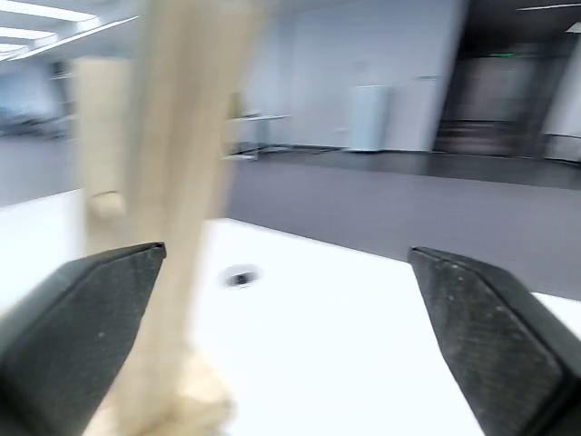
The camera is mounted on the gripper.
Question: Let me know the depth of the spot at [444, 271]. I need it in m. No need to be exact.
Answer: About 0.08 metres.

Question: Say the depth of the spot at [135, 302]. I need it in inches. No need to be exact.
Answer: About 3 inches.

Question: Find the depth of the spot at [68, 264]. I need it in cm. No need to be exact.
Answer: About 7 centimetres.

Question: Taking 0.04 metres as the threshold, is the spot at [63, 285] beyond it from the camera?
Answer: Yes.

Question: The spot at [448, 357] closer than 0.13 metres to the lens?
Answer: Yes.

